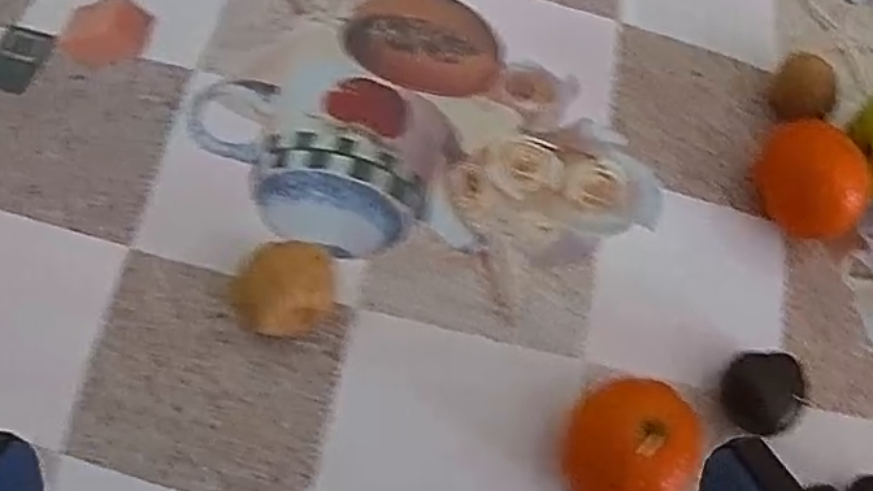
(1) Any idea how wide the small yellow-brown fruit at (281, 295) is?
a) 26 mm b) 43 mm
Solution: a
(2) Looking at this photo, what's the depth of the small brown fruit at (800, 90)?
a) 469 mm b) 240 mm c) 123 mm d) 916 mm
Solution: b
